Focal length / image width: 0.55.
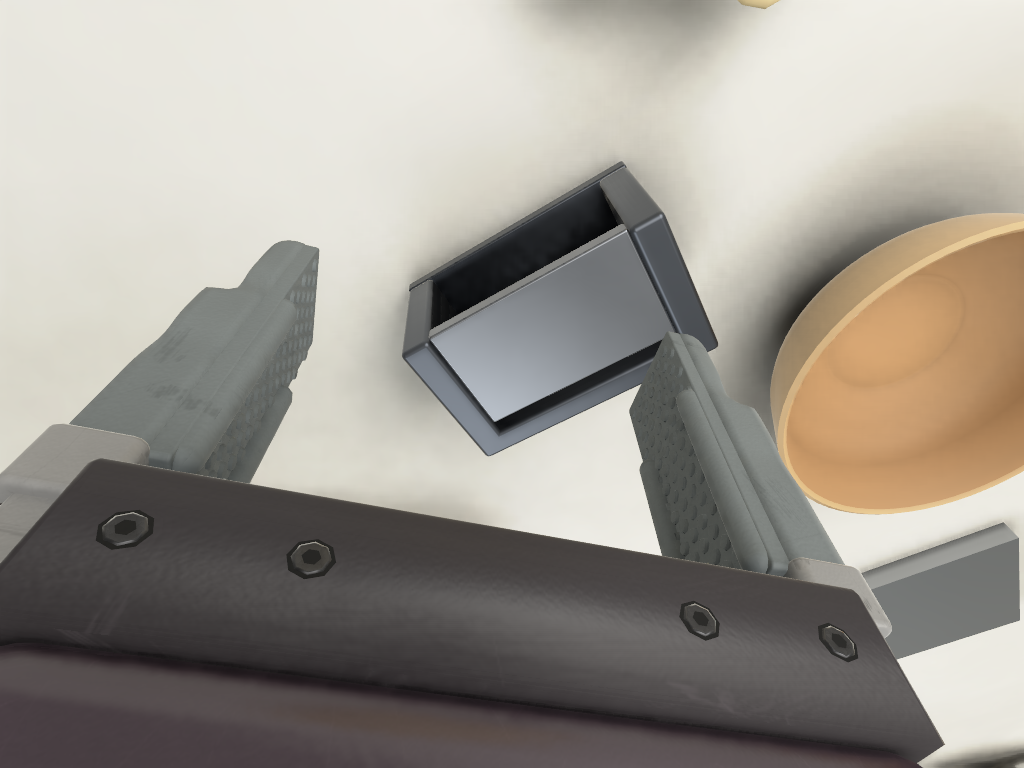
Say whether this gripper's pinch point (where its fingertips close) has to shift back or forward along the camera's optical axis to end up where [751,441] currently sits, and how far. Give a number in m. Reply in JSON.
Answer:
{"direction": "back", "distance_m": 0.036}

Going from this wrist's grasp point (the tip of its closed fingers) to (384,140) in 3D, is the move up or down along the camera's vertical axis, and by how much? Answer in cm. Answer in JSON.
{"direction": "up", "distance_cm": 7.6}

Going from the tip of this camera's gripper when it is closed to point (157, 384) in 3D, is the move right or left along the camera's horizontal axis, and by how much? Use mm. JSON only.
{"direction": "left", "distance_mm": 47}

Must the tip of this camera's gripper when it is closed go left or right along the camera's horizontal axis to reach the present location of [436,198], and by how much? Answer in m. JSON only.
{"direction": "left", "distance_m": 0.023}

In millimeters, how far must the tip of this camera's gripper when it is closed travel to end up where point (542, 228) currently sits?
93

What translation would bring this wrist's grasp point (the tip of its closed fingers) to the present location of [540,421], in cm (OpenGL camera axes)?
(1.7, -2.7, -7.2)

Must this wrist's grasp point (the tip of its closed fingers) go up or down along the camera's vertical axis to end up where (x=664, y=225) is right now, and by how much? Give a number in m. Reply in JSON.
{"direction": "up", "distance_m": 0.037}

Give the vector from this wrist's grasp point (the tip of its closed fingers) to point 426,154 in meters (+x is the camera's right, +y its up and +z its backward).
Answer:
(-0.026, 0.073, -0.061)

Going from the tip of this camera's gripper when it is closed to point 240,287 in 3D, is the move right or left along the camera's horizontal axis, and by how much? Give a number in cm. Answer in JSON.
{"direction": "left", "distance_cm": 4.8}

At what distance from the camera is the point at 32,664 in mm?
45

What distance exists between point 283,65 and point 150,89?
0.151 ft

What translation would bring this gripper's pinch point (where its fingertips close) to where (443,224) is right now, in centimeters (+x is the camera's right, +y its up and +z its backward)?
(-2.1, 5.1, -7.8)

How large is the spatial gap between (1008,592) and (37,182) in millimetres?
609

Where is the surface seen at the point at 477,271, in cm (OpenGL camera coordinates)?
(-1.4, 4.7, -23.9)

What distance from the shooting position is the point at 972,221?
0.683 ft

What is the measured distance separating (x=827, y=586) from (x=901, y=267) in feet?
0.57

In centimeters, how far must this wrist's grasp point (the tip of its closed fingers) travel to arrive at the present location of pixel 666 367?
4.7

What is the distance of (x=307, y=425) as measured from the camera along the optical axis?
0.29 m

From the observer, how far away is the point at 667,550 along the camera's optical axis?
0.12m

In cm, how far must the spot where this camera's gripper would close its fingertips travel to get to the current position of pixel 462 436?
15.3
